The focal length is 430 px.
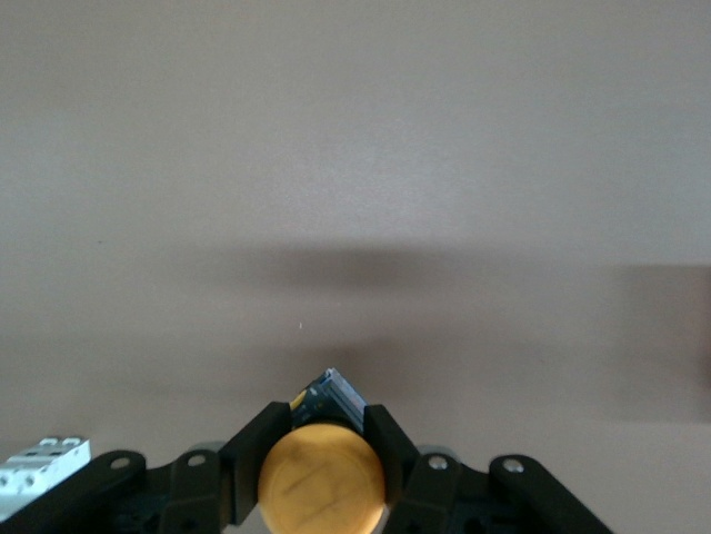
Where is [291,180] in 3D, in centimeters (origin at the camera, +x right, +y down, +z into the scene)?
(-4.6, -6.0, 29.4)

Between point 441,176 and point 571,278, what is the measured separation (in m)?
0.114

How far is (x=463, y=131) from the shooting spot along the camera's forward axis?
287 mm

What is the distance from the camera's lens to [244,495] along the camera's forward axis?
3.75 inches

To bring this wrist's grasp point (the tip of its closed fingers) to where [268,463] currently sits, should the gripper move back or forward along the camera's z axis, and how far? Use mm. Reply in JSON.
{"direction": "back", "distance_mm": 36}

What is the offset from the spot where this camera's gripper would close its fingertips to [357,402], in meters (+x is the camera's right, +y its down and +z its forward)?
(0.010, -0.005, 0.014)

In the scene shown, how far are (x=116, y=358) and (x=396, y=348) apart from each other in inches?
8.05

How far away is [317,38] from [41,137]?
20.3 cm

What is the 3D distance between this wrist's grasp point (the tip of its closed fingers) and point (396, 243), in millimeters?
158

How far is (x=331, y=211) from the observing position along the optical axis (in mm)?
296

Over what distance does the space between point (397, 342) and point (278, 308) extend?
3.43 inches

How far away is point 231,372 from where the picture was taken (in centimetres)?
31.1

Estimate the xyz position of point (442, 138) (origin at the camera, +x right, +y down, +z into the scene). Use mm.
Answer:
(57, -87, 288)

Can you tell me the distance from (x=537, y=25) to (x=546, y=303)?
184mm

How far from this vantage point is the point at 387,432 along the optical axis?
0.433 ft

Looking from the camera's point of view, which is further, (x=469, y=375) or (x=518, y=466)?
(x=469, y=375)

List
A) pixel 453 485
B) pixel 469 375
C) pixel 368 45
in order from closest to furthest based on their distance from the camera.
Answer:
pixel 453 485 → pixel 368 45 → pixel 469 375

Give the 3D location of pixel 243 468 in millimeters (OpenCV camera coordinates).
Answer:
(-31, 54, 116)

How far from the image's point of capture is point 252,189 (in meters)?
0.296

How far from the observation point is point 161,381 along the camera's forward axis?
313 mm

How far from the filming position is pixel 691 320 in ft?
0.970

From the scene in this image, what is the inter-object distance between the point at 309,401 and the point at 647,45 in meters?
0.306

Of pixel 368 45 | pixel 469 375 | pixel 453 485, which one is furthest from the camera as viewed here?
pixel 469 375

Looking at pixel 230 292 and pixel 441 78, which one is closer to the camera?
pixel 441 78

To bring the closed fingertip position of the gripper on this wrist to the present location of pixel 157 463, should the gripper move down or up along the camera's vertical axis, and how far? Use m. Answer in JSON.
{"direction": "down", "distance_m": 0.087}

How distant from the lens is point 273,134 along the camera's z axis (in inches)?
11.47

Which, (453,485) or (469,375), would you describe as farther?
(469,375)
